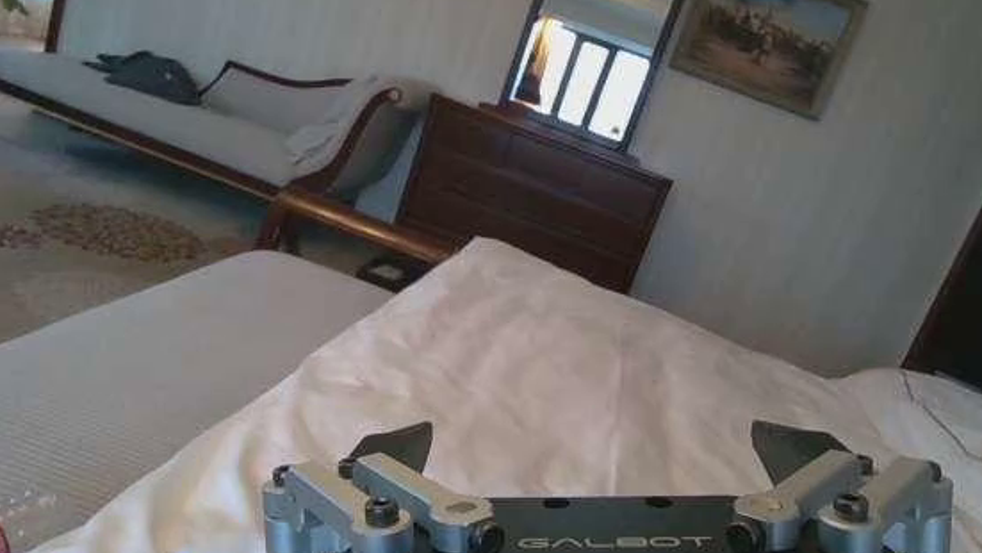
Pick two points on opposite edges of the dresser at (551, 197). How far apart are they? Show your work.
Actual size: about 113.4 cm
Opposite edges: (416, 157), (653, 228)
Size in the image = sqrt((653 - 416)^2 + (228 - 157)^2) = 247 px
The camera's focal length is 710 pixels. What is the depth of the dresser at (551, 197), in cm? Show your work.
Distance = focal length * actual size / size in the image = 710 * 113.4 / 247 = 326.0 cm
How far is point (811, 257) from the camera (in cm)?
365.6
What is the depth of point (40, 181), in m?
2.82
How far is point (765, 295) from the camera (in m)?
3.71
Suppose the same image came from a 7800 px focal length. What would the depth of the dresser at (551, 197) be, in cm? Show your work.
Distance = focal length * actual size / size in the image = 7800 * 113.4 / 247 = 3581.1 cm
